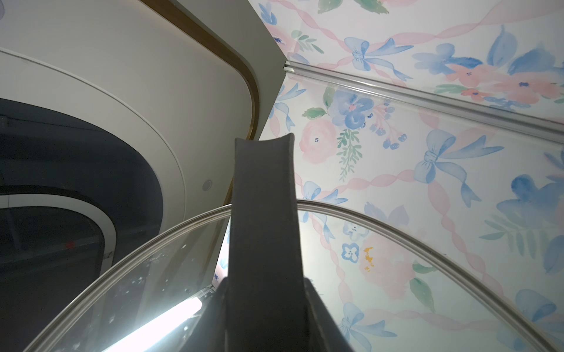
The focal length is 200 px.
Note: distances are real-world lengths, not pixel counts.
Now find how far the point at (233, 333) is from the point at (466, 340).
about 77.2 centimetres
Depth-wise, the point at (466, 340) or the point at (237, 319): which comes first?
the point at (237, 319)
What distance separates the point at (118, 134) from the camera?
about 98.0 centimetres
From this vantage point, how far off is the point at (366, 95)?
about 65.0 centimetres
